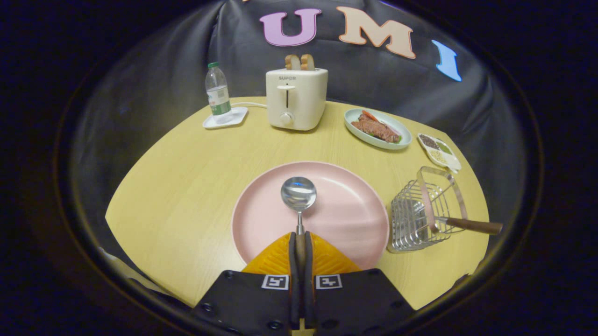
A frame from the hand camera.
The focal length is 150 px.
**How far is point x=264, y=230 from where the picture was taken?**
195 mm

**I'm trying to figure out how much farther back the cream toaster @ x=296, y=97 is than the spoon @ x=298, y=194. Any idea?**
98 mm

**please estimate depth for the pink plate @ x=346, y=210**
221 mm

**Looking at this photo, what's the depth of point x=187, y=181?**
257 mm

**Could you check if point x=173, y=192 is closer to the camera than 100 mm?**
No

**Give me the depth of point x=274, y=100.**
311 mm

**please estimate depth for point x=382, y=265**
158 mm

